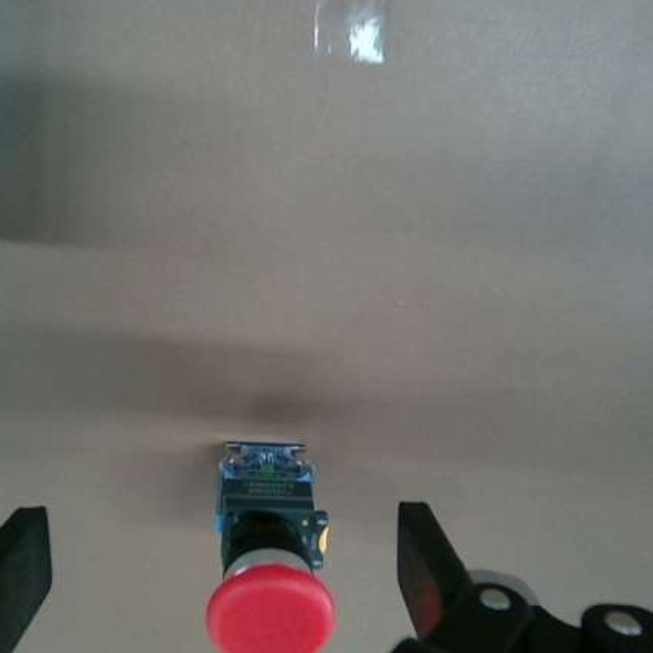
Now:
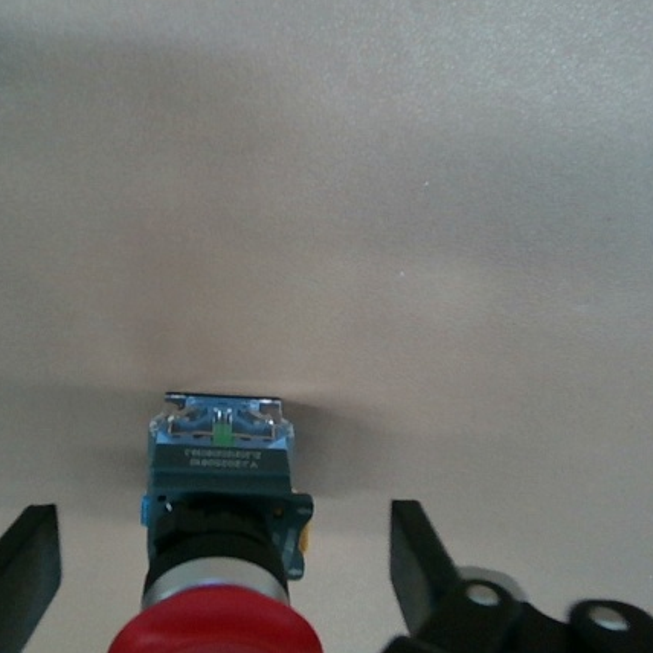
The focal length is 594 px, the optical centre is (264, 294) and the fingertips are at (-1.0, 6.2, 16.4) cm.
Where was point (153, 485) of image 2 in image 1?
[224, 506]
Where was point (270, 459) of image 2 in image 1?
[300, 488]
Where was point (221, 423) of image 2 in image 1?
[266, 463]
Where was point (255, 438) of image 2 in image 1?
[289, 474]
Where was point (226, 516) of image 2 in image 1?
[273, 525]
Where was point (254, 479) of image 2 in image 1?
[289, 502]
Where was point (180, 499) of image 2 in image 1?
[243, 514]
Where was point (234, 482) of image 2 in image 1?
[276, 504]
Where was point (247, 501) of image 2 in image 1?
[286, 516]
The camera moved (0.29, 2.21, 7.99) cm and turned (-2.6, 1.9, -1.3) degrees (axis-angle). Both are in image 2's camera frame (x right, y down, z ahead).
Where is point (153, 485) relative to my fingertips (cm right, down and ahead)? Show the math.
Match in image 1: (224, 506)
Lens distortion: small
Without the rotation = (224, 506) rotated by (2.6, -1.9, 1.3) degrees = (200, 475)
Shift in x = 200 − 153 = 47 px
Pixels from centre = 200 − 264 = -64 px
Depth = (focal length × move right − pixels from centre × move ahead) / shift = (594 × 0.29 − (-64) × 7.99) / 47 = (172.26 − (-511.36)) / 47 = 683.62 / 47 = 14.5 cm
Right of the camera = (x − centre x) × depth / focal length = (153 − 264) × 14.5 / 594 = -2.7 cm
Down from the camera = (y − centre y) × depth / focal length = (485 − 294) × 14.5 / 594 = 4.7 cm
Offset = (right, down, depth) − fingertips = (-2.7, 4.7, 14.5) − (-1.0, 6.2, 16.4) = (-1.7, -1.5, -1.9) cm
Would the fingertips close on that exact spot? maybe
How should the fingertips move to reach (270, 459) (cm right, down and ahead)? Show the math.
Match in image 1: (300, 488)
Lens distortion: small
Without the rotation = (300, 488) rotated by (2.6, -1.9, 1.3) degrees = (276, 459)
Shift in x = 276 − 270 = 6 px, too small to triangulate
Depth by eye ≈ 15.6 cm
Right of the camera = (x − centre x) × depth / focal length = (270 − 264) × 15.6 / 594 = 0.2 cm
Down from the camera = (y − centre y) × depth / focal length = (459 − 294) × 15.6 / 594 = 4.3 cm
Offset = (right, down, depth) − fingertips = (0.2, 4.3, 15.6) − (-1.0, 6.2, 16.4) = (1.2, -1.9, -0.8) cm
Would the fingertips close on that exact spot? no
